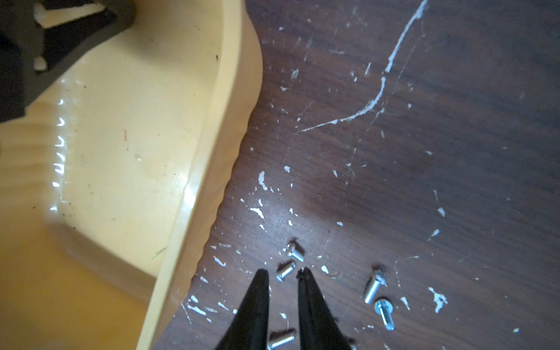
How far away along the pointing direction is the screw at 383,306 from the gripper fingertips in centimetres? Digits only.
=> 2.0
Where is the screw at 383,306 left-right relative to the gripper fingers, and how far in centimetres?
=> right: 7.1
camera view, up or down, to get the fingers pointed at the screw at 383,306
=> down
